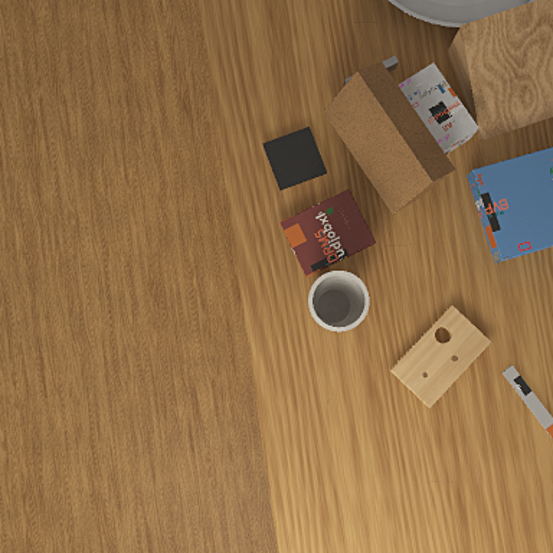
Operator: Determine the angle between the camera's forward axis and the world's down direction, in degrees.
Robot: 6
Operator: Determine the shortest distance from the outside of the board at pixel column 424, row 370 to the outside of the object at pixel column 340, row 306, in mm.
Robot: 76
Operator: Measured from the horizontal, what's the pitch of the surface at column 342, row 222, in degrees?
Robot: 0
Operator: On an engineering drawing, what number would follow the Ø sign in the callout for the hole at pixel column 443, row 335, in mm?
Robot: 20
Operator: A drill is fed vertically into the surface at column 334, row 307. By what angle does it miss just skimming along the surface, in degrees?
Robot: 90
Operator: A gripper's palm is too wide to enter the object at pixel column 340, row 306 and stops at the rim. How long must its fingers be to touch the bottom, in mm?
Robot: 93
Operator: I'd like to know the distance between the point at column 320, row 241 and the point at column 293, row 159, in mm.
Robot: 109
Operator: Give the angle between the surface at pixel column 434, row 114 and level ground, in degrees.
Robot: 0
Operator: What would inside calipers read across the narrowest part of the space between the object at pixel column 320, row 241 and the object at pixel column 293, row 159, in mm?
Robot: 31
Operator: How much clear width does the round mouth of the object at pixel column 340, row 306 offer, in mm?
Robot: 57
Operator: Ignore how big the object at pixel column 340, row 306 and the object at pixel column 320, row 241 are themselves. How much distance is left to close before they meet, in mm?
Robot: 20
